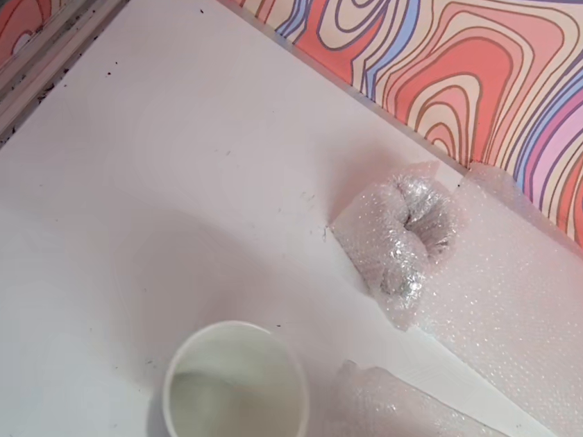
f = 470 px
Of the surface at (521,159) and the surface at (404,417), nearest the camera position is the surface at (404,417).
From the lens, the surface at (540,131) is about 624 mm away.
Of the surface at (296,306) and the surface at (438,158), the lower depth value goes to the surface at (296,306).
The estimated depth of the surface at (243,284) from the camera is 476 mm.
